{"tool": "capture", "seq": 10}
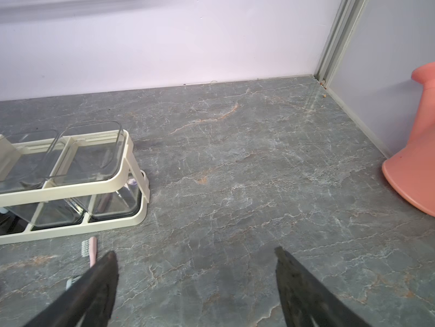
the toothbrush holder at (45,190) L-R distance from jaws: 6.2 inches to the left
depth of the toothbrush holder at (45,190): 7.5 inches
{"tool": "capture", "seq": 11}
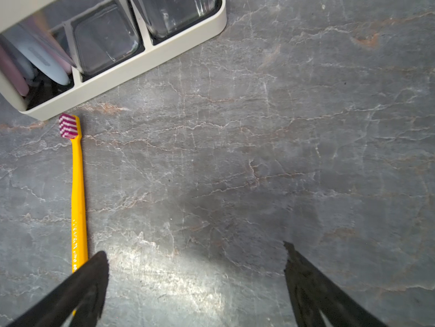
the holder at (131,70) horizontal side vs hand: left
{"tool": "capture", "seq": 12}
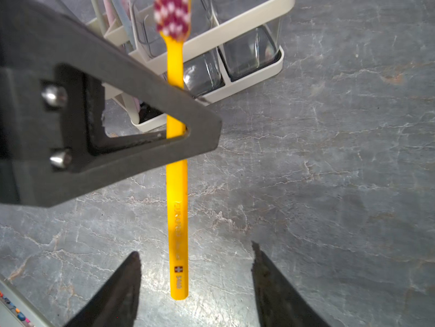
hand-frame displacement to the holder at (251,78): 2.8 inches to the right, 2.7 inches up and 7.9 inches forward
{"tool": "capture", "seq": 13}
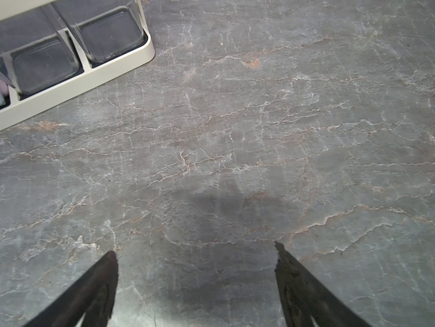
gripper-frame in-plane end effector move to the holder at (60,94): 5.9 inches to the left and 2.3 inches up
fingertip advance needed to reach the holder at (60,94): 5.6 inches
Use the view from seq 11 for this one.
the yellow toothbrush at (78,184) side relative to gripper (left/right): left
